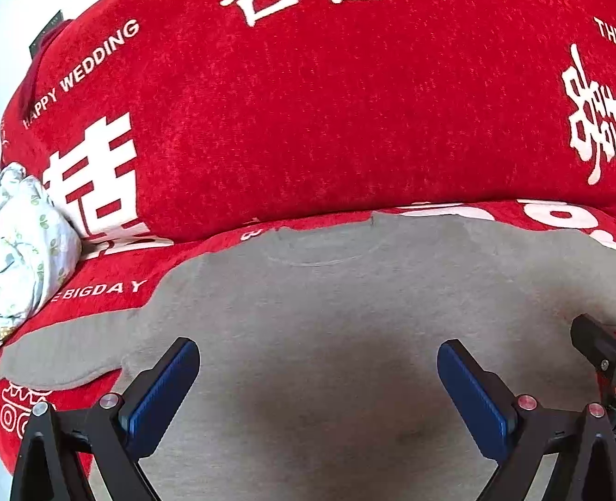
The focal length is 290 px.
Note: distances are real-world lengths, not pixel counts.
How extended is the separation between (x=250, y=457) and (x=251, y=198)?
31.9cm

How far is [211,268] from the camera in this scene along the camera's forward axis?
0.340 metres

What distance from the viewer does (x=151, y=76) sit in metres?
0.344

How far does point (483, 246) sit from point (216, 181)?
13.55 inches

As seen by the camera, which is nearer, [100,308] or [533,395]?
[533,395]

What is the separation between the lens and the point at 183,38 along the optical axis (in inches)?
12.18

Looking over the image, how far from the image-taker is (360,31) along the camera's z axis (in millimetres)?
256

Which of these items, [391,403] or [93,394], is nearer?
[391,403]

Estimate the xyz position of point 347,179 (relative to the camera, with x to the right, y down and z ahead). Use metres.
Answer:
(0.048, -0.089, 0.347)

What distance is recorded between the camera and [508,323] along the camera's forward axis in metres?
0.181

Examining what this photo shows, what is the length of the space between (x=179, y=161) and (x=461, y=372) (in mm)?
417

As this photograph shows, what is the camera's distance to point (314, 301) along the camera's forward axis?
25.8 cm

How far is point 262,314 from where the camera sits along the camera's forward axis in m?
0.259

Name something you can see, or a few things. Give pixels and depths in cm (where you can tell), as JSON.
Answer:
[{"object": "crumpled white floral garment", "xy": [4, 257]}, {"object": "red sofa cover", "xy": [337, 118], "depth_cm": 30.4}]

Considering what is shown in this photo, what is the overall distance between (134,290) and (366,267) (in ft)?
1.154

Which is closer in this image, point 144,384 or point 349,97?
point 144,384

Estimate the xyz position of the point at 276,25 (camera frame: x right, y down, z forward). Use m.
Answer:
(-0.041, -0.278, 0.272)

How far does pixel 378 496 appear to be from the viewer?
4.52 inches
